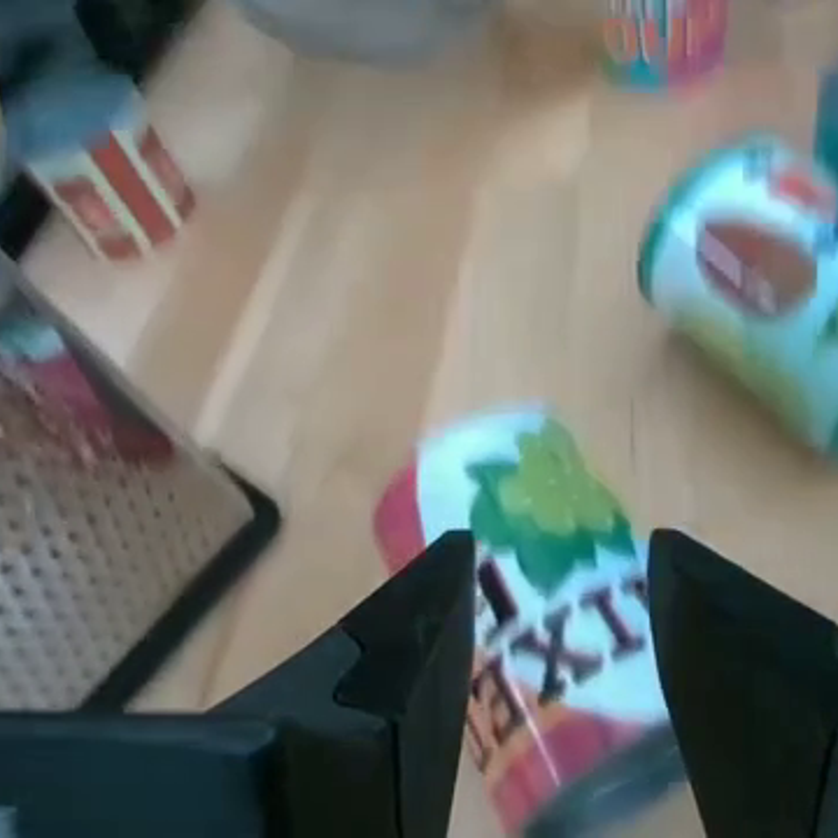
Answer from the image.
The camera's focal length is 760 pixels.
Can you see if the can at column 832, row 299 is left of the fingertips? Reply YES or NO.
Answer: NO
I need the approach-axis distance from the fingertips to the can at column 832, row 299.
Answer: 96 millimeters
